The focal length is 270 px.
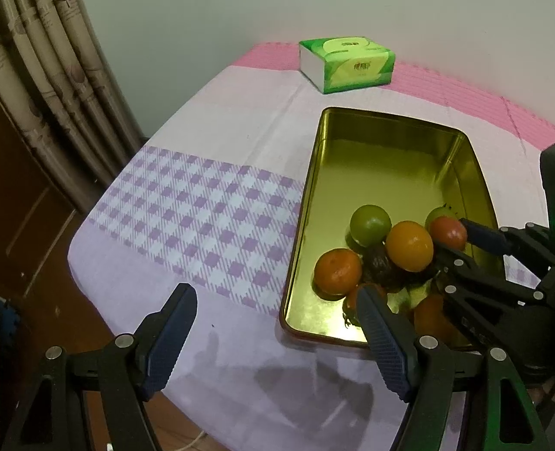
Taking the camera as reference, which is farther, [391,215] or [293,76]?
[293,76]

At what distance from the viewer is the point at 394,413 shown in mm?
151

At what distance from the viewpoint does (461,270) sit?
13.3 cm

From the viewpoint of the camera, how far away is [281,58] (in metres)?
0.449

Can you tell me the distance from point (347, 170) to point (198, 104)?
26.4 centimetres

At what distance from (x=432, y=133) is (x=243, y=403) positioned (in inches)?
12.78

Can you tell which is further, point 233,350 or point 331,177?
point 331,177

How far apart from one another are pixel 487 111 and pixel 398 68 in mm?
195

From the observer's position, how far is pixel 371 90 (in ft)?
1.207

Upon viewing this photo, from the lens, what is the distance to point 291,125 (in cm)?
32.6

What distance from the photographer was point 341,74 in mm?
340

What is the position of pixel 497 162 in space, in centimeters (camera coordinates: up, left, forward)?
(8.4, -31.0, 27.1)

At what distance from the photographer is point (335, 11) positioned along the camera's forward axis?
1.303ft

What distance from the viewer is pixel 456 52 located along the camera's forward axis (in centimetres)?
35.0

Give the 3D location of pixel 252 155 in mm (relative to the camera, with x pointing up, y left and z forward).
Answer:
(82, 29, 302)

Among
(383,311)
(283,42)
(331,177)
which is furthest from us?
(283,42)

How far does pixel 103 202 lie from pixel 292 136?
0.845 feet

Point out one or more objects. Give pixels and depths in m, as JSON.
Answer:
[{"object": "red tomato", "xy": [448, 232], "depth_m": 0.173}, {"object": "green tissue pack", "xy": [347, 63], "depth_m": 0.326}, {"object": "gold metal tin", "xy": [382, 157], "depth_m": 0.281}]
